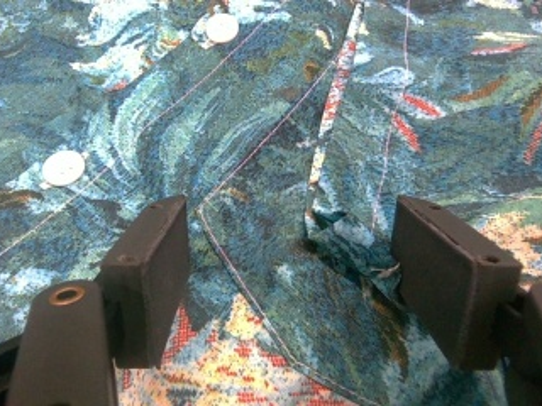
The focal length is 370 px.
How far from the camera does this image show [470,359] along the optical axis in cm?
7.2

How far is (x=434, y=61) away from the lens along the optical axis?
0.536 ft

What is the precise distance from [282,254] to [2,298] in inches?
3.18

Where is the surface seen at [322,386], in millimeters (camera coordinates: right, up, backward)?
(12, -44, -88)

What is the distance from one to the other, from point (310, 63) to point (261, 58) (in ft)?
0.075

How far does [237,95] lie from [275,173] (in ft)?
0.166

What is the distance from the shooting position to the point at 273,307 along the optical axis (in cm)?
9.6

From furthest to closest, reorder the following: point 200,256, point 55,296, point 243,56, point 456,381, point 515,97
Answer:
point 243,56 > point 515,97 > point 200,256 > point 456,381 > point 55,296

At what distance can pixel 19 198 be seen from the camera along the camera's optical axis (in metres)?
0.129

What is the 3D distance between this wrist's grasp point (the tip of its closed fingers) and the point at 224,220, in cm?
2.0

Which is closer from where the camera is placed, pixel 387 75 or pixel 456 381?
pixel 456 381

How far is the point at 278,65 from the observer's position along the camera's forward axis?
0.545 feet

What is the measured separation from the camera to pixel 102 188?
0.130 metres

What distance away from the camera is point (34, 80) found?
17.0 centimetres

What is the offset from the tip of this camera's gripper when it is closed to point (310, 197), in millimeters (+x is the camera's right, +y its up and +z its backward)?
(7, 8, -2)

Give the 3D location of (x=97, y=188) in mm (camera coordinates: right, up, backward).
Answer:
(-63, 5, -130)

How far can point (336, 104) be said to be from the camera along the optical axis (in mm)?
146

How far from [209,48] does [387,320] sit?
14.3cm

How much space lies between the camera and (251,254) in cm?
10.6

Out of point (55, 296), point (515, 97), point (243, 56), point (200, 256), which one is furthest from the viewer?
point (243, 56)

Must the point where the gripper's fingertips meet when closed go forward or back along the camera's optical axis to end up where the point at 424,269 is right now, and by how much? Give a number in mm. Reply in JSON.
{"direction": "back", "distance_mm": 28}

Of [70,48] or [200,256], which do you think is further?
[70,48]

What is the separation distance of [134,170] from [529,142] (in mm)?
140

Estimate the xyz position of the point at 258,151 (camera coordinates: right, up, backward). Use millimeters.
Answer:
(-5, 19, -135)

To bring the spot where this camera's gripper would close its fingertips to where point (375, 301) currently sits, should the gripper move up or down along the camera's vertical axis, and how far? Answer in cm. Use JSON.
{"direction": "down", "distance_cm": 1.9}

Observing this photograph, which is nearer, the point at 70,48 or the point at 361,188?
the point at 361,188

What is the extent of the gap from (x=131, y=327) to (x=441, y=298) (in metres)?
0.063
